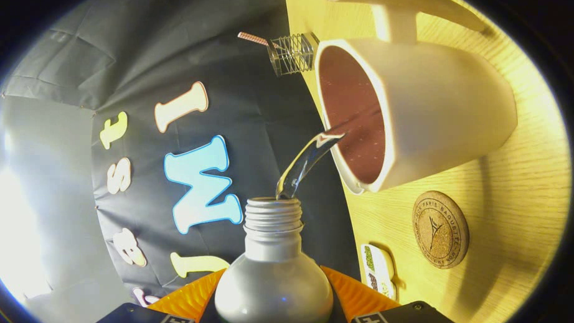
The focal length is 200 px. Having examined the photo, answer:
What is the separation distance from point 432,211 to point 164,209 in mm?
809

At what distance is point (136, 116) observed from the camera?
0.764m

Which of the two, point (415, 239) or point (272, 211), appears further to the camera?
point (415, 239)

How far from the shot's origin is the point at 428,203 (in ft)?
0.529

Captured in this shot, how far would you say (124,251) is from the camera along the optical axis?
67.3 centimetres

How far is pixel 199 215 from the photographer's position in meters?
0.635

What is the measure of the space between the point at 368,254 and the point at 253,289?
12.91 inches

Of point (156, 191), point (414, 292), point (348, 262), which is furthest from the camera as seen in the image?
point (156, 191)

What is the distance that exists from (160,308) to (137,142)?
0.927 metres

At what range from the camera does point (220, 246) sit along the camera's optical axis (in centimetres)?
60.9

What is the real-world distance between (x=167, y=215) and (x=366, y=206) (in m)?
0.688

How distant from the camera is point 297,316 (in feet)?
0.220

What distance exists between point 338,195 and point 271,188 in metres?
0.208

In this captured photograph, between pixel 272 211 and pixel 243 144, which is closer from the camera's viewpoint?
pixel 272 211

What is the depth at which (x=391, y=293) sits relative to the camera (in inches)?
9.04

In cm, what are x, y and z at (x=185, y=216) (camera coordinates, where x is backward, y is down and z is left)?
(-64.3, 21.7, 36.6)

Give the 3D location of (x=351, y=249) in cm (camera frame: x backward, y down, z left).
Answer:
(-55.9, 30.9, -20.7)

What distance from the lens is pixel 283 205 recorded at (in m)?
0.097

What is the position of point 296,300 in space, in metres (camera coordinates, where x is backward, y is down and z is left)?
(-0.073, 0.072, -0.005)

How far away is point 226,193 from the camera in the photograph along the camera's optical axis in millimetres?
635

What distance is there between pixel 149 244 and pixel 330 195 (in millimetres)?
772

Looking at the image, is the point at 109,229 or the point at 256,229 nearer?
the point at 256,229

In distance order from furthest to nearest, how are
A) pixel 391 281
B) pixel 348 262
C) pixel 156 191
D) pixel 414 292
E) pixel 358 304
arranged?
pixel 156 191, pixel 348 262, pixel 391 281, pixel 414 292, pixel 358 304
